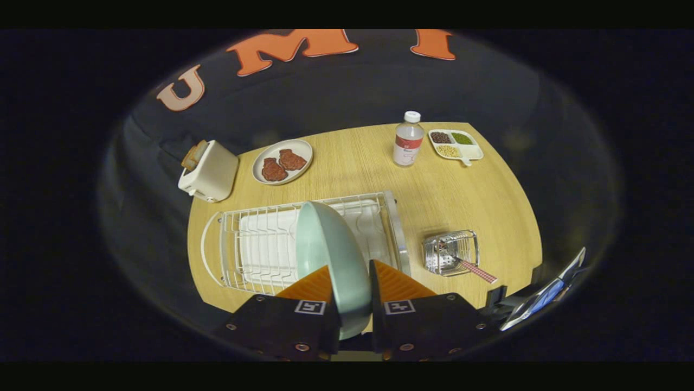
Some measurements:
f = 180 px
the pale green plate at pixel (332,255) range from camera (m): 0.102
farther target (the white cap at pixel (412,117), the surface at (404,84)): surface at (404,84)
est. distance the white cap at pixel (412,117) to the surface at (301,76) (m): 0.332
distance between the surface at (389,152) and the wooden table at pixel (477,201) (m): 0.277
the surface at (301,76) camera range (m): 0.351
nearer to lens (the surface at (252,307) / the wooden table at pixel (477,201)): surface at (252,307)
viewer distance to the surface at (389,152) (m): 0.460
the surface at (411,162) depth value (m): 0.401
